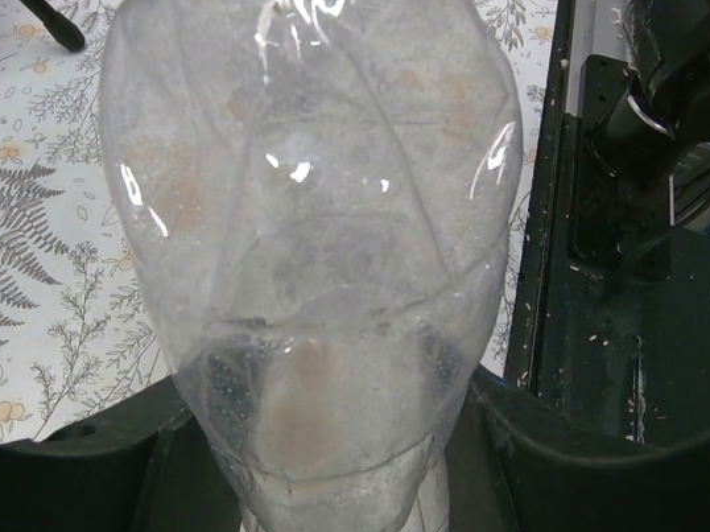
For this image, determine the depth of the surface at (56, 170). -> 13.6 inches
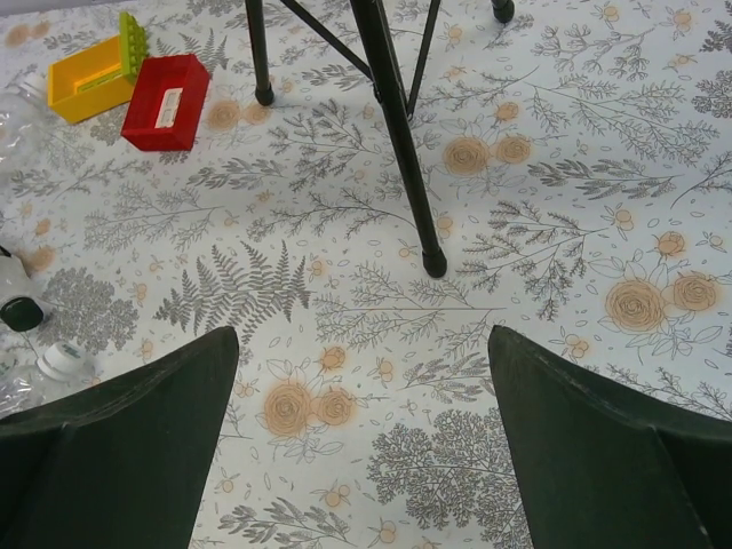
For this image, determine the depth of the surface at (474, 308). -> 14.0 inches
